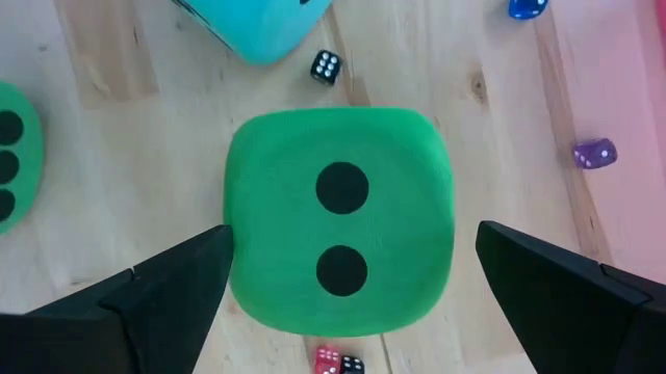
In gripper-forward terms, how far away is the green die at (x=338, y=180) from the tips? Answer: 0.3 in forward.
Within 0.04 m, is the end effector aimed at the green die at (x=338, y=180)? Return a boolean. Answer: True
